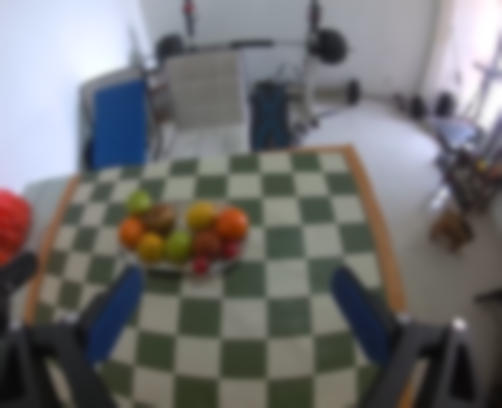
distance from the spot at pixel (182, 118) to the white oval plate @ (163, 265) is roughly 95.7 cm
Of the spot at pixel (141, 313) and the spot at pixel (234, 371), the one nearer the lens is the spot at pixel (234, 371).
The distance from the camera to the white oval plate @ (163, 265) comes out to 41.2 cm.
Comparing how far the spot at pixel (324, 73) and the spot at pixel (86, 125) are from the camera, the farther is the spot at pixel (324, 73).
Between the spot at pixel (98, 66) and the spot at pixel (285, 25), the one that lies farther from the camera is the spot at pixel (285, 25).
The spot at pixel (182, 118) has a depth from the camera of 114.8 cm.
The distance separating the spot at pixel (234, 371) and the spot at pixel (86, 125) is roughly 135.8 cm.
